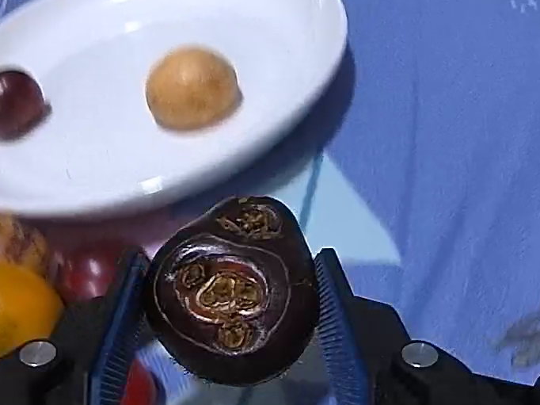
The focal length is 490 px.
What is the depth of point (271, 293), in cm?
10.8
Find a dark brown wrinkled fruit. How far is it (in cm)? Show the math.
Pixel: (230, 290)
Endpoints: (163, 344), (308, 250)
Size in pixels = sqrt((308 - 163)^2 + (344 - 250)^2) = 173 px
Physical size: about 4.2 cm
Distance from the camera = focal length * physical size / size in pixels = 490 * 4.2 / 173 = 11.9 cm
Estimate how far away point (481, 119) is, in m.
0.23
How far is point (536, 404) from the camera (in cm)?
6.1
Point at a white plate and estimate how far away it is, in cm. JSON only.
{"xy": [89, 40], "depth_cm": 34.4}
